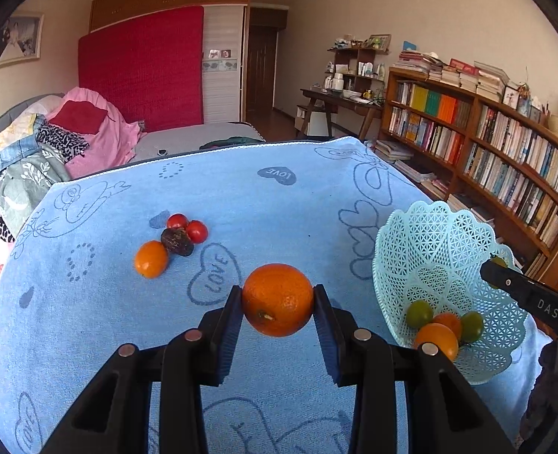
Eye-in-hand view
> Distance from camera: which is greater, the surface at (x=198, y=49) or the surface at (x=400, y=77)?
surface at (x=198, y=49)
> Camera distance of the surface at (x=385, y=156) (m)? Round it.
1.6
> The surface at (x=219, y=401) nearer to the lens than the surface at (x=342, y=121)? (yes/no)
Yes
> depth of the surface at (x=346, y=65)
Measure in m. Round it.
2.1
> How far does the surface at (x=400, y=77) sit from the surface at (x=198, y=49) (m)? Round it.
2.3
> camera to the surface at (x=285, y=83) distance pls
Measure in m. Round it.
4.1
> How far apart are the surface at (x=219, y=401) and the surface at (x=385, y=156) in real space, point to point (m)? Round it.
1.9
